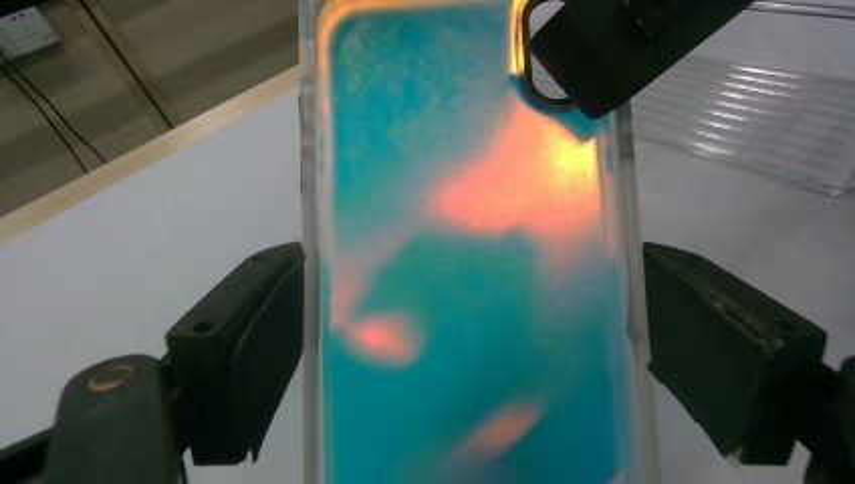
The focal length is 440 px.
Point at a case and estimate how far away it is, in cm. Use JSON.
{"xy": [474, 251], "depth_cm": 8.7}
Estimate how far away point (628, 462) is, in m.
0.08
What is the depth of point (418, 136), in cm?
9.1
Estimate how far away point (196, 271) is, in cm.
23.6
